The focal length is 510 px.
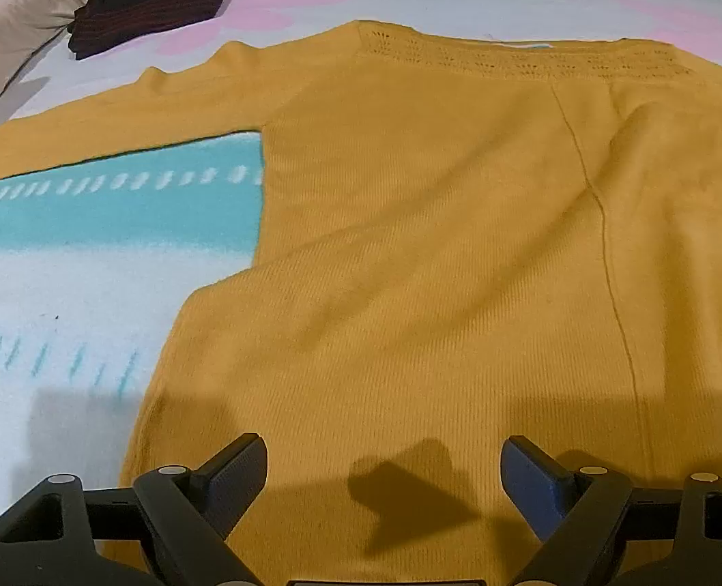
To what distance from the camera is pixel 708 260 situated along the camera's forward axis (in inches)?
9.15

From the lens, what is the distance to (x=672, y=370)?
0.197 meters

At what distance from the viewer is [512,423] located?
0.191 meters

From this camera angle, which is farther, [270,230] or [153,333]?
[270,230]

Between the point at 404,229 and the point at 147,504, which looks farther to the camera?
the point at 404,229

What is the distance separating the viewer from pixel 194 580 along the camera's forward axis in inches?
2.41

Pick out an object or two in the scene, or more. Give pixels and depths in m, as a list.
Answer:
- mustard-yellow knit sweater [493,254]: 0.246 m
- bedsheet [15,282]: 0.269 m
- dark folded garment [158,2]: 0.527 m

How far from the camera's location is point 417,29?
43.4 centimetres

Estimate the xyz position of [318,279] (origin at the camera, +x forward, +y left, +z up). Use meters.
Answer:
(0.231, 0.019, 0.006)

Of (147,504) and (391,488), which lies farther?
(391,488)

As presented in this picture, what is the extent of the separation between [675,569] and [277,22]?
533mm

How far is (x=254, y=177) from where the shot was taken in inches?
12.00

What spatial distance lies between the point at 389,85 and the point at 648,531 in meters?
0.341

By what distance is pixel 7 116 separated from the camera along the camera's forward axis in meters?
0.431

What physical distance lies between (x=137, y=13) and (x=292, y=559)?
2.012 ft

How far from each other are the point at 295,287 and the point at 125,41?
1.559 feet

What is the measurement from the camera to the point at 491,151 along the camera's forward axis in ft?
0.975

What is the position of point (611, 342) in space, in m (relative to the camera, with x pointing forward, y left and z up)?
(0.210, -0.113, -0.021)
